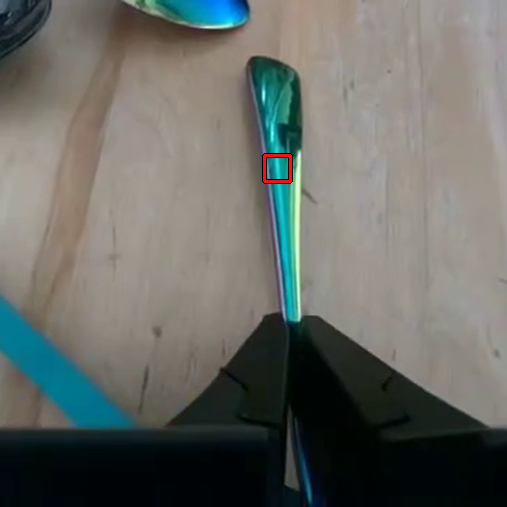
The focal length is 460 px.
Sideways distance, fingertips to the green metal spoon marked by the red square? Left by 4 millimetres
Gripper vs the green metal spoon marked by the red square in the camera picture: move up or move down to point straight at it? Up
